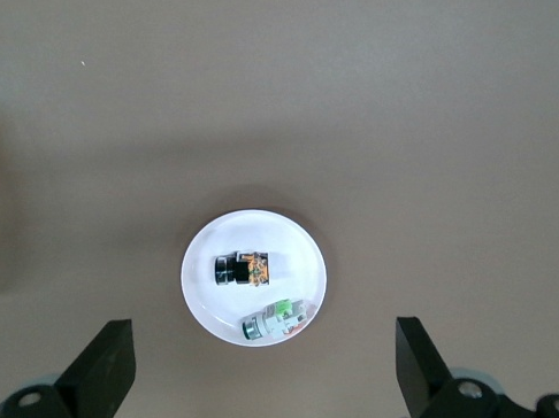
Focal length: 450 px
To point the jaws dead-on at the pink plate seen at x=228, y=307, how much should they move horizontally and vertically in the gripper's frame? Left by 2.8in, down by 6.9in.
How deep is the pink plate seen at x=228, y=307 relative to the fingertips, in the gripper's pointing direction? Roughly 15.9in.
